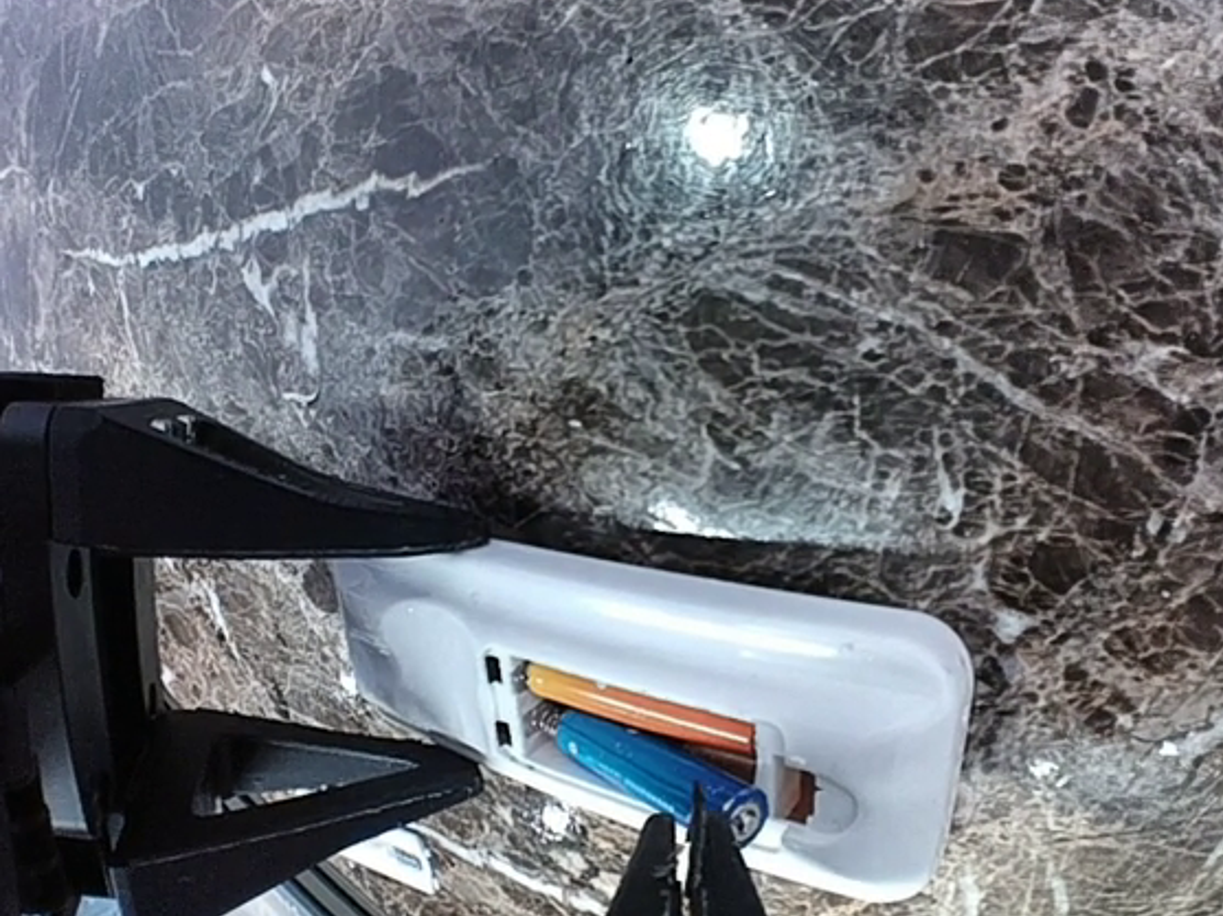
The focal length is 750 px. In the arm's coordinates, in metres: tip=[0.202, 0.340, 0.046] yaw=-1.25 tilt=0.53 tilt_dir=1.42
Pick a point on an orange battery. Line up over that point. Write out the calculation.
Orange battery: at (631, 710)
Going straight down, the gripper lands at: (727, 790)
Gap right in the image ≈ -0.017 m
Gap up in the image ≈ 0.008 m
Image right, in the arm's axes = (cos(yaw), sin(yaw)) = (cos(-1.25), sin(-1.25)) = (0.315, -0.949)
Image up, in the arm's axes = (-sin(yaw), cos(yaw)) = (0.949, 0.315)
Move = gap right × image right + gap up × image up = -0.017 × (0.315, -0.949) + 0.008 × (0.949, 0.315) = (0.002, 0.019) m
Target = tip + move = (0.202, 0.340) + (0.002, 0.019) = (0.204, 0.359) m
Length of the move = √(0.002² + 0.019²) = 0.019 m
Lined up to begin with (within 0.02 m)? 0.019 < 0.02, so yes
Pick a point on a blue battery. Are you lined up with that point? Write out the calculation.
Blue battery: at (646, 767)
Going straight down, the gripper lands at: (727, 790)
Gap right in the image ≈ -0.013 m
Gap up in the image ≈ 0.001 m
Image right, in the arm's axes = (cos(yaw), sin(yaw)) = (cos(-1.25), sin(-1.25)) = (0.315, -0.949)
Image up, in the arm's axes = (-sin(yaw), cos(yaw)) = (0.949, 0.315)
Move = gap right × image right + gap up × image up = -0.013 × (0.315, -0.949) + 0.001 × (0.949, 0.315) = (-0.003, 0.013) m
Target = tip + move = (0.202, 0.340) + (-0.003, 0.013) = (0.199, 0.353) m
Length of the move = √((-0.003)² + 0.013²) = 0.013 m
Lined up (within 0.02 m)? 0.013 < 0.02, so yes
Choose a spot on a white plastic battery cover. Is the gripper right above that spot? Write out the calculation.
White plastic battery cover: at (850, 690)
Going straight down, the gripper lands at: (727, 790)
Gap right in the image ≈ 0.017 m
Gap up in the image ≈ 0.020 m
Image right, in the arm's axes = (cos(yaw), sin(yaw)) = (cos(-1.25), sin(-1.25)) = (0.315, -0.949)
Image up, in the arm's axes = (-sin(yaw), cos(yaw)) = (0.949, 0.315)
Move = gap right × image right + gap up × image up = 0.017 × (0.315, -0.949) + 0.020 × (0.949, 0.315) = (0.024, -0.010) m
Target = tip + move = (0.202, 0.340) + (0.024, -0.010) = (0.226, 0.330) m
Length of the move = √(0.024² + (-0.010)²) = 0.026 m
Lined up (within 0.02 m)? 0.026 ≥ 0.02, so no
